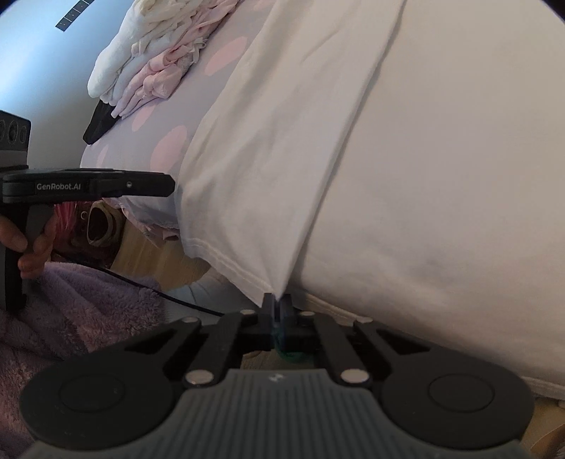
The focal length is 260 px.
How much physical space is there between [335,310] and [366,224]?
4.6cm

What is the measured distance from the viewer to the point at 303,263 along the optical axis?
0.14 meters

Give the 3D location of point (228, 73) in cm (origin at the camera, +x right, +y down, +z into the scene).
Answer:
(-5.6, -18.4, 25.4)

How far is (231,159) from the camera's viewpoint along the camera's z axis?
0.19m

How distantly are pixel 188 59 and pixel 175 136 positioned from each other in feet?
0.54

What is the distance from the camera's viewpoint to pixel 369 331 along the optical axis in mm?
78

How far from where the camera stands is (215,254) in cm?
16.6

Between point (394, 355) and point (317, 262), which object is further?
point (317, 262)

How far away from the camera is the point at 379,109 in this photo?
0.441ft

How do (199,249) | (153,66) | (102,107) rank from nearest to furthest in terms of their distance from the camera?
(199,249) < (153,66) < (102,107)

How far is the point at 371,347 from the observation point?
0.07 m

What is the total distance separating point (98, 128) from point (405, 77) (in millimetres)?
699

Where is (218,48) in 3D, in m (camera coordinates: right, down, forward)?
(-0.084, -0.268, 0.300)

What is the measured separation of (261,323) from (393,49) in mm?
193

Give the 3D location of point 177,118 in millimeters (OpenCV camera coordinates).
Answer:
(-124, -146, 286)

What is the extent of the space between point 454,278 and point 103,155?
0.63 metres

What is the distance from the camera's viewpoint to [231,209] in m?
0.17

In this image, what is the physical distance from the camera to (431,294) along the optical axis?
0.10 metres

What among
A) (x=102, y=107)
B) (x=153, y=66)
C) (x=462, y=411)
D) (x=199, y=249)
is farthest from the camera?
(x=102, y=107)

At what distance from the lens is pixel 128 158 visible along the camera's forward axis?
0.35 m

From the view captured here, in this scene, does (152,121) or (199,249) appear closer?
(199,249)

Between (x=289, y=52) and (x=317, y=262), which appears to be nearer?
(x=317, y=262)

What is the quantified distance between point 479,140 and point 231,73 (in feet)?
0.82
